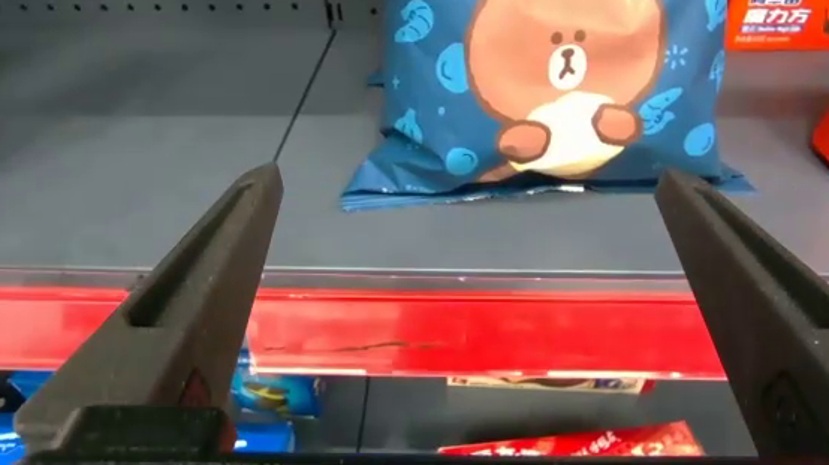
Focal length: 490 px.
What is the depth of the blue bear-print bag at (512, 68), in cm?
21.2
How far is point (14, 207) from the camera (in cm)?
23.3
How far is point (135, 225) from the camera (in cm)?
22.4
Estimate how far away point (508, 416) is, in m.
0.537
